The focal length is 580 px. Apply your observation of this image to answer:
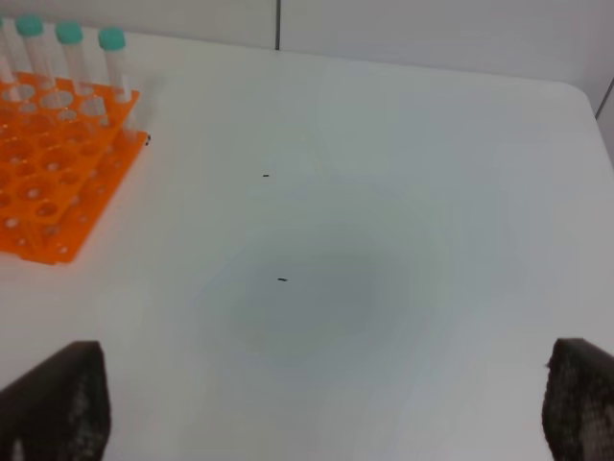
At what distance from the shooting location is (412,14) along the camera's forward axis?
67.2 centimetres

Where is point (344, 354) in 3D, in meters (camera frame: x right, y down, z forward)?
(0.027, 0.092, 0.435)

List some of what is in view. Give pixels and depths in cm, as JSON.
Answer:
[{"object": "table", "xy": [384, 241], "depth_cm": 51.3}, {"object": "rack", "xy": [48, 183], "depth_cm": 47.1}]

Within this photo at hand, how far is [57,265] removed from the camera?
0.475 m

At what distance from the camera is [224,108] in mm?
629

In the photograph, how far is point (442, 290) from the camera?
1.577 ft

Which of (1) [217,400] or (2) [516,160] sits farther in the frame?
(2) [516,160]

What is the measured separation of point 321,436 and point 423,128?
0.358 m

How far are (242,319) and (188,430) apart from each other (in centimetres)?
9.3

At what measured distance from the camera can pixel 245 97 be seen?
644 millimetres

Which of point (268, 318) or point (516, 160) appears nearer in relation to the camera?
point (268, 318)

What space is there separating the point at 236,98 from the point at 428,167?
0.222 m

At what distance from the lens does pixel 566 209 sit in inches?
21.82

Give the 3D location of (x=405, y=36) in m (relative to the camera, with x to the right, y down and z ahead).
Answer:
(0.113, -0.229, 0.690)

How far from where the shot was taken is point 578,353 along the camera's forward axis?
106 millimetres

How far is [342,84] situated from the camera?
0.671m

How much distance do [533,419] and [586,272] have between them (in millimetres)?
156

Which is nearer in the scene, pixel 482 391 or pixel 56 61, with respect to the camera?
pixel 482 391
